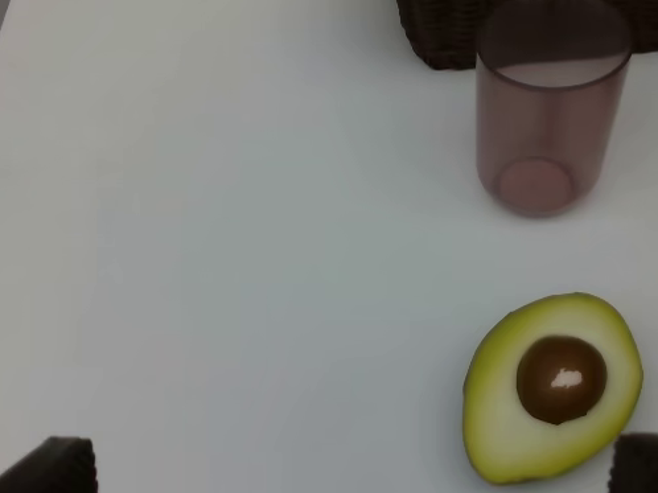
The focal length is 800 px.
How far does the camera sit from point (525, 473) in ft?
1.056

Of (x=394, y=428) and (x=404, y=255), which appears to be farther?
(x=404, y=255)

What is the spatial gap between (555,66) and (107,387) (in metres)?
0.269

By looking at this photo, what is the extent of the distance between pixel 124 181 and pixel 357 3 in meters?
0.201

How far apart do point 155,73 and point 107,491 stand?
27.8 centimetres

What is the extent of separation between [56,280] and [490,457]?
25.5 centimetres

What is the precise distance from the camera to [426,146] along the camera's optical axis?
0.469 metres

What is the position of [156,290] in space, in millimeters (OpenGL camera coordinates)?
(-93, -23, -432)

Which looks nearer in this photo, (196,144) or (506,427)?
(506,427)

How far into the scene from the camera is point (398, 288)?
0.415m

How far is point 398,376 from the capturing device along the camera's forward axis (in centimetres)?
38.6

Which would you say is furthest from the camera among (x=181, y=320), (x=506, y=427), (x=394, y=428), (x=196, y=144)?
(x=196, y=144)

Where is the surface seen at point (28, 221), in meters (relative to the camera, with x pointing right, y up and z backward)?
(-0.175, 0.015, -0.471)

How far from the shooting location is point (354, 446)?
369 mm

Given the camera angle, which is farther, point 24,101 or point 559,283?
point 24,101

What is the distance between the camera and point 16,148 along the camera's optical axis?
1.662 ft

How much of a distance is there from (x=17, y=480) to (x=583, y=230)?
369mm

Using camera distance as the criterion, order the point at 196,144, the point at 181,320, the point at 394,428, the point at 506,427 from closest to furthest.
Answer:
the point at 506,427, the point at 394,428, the point at 181,320, the point at 196,144

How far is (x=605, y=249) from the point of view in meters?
0.414

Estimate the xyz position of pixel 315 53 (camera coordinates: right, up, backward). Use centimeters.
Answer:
(-0.9, 12.5, -52.5)

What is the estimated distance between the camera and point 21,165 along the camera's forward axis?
0.497m

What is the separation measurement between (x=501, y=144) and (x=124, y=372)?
21.8 centimetres

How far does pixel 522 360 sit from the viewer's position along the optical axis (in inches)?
13.29
